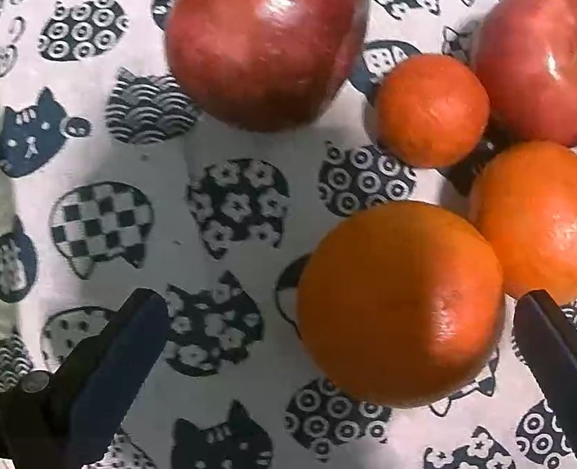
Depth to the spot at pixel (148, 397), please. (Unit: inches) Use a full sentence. The distance from the camera to the spot at pixel (148, 397) is 5 inches.
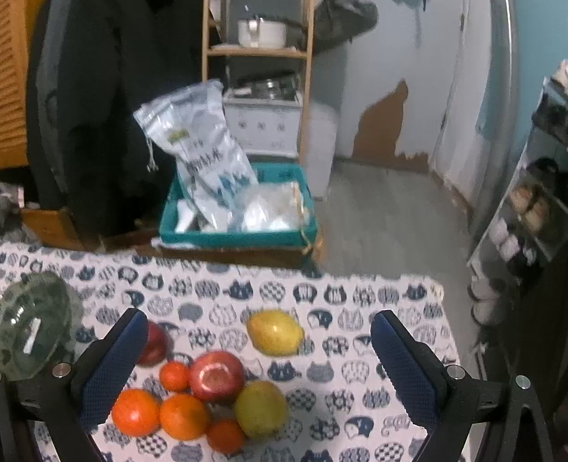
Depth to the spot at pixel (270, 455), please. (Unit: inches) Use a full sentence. The distance from the camera to the spot at pixel (270, 455) is 10 inches.
